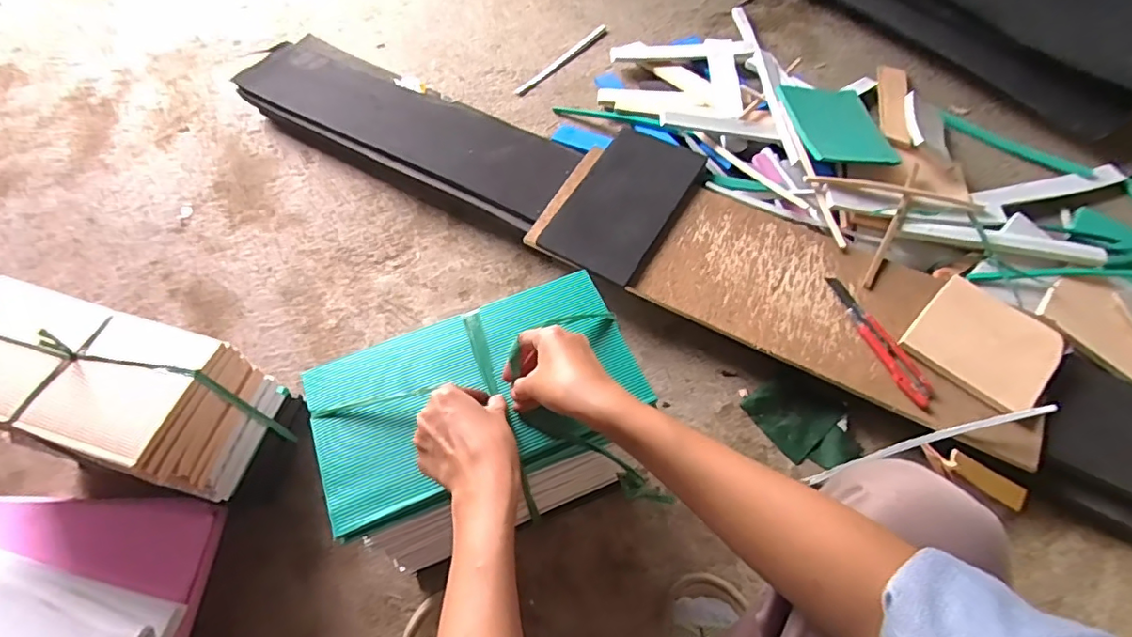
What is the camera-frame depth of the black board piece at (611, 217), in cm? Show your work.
Edge pixels: (666, 143), (582, 268)
Physical size parallel to the image plane ~ 23.1 cm
Apparent size = sqrt((666 - 582)**2 + (268 - 143)**2) = 151 px
Focal length ~ 550 px
Depth = focal length * physical size / apparent size = 550 * 23.1 / 151 = 84.1 cm
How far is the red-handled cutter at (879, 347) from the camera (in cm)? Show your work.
Edge pixels: (829, 277), (929, 409)
Physical size parallel to the image plane ~ 21.6 cm
Apparent size = sqrt((929 - 829)**2 + (409 - 277)**2) = 166 px
Depth = focal length * physical size / apparent size = 550 * 21.6 / 166 = 71.6 cm
